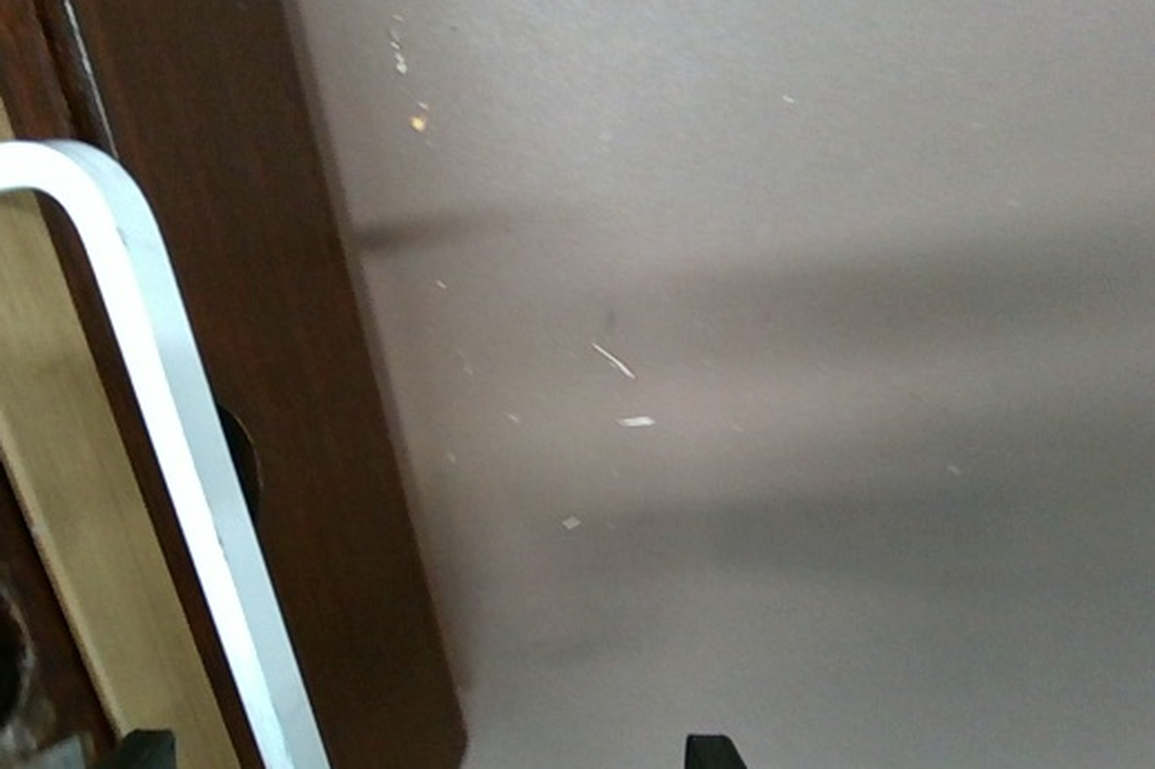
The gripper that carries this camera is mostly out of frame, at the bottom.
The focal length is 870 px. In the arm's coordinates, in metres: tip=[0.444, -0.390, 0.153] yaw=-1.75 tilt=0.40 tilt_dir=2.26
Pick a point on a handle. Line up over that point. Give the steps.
Handle: at (190, 531)
Where the gripper would land: (576, 432)
Offset right in the picture ≈ -0.048 m
Offset up in the picture ≈ 0.040 m (measured parallel to the ground, though from here the point appears below the landing spot)
Picture right, in the arm's axes = (cos(yaw), sin(yaw)) = (cos(-1.75), sin(-1.75)) = (-0.178, -0.984)
Picture up, in the arm's axes = (-sin(yaw), cos(yaw)) = (0.984, -0.178)
Move = offset right × picture right + offset up × picture up = -0.048 × (-0.178, -0.984) + 0.040 × (0.984, -0.178) = (0.048, 0.040) m
Goal = tip + move = (0.444, -0.390) + (0.048, 0.040) = (0.492, -0.350) m
Distance to move = √(0.048² + 0.040²) = 0.062 m
Lined up to begin with (within 0.02 m)? 0.062 ≥ 0.02, so no
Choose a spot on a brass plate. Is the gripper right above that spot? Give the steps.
Brass plate: at (34, 487)
Where the gripper would land: (576, 432)
Offset right in the picture ≈ -0.076 m
Offset up in the picture ≈ 0.049 m (measured parallel to the ground, though from here the point appears below the landing spot)
Picture right, in the arm's axes = (cos(yaw), sin(yaw)) = (cos(-1.75), sin(-1.75)) = (-0.178, -0.984)
Picture up, in the arm's axes = (-sin(yaw), cos(yaw)) = (0.984, -0.178)
Move = offset right × picture right + offset up × picture up = -0.076 × (-0.178, -0.984) + 0.049 × (0.984, -0.178) = (0.062, 0.066) m
Goal = tip + move = (0.444, -0.390) + (0.062, 0.066) = (0.506, -0.324) m
Distance to move = √(0.062² + 0.066²) = 0.091 m
Lined up (within 0.02 m)? 0.091 ≥ 0.02, so no
